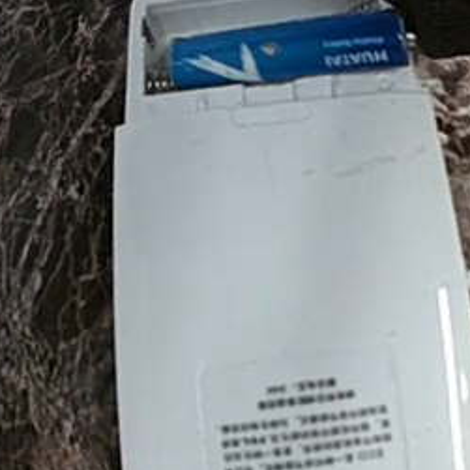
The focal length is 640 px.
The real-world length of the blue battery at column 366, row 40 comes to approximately 4cm.
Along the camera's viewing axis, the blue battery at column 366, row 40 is 11cm out.
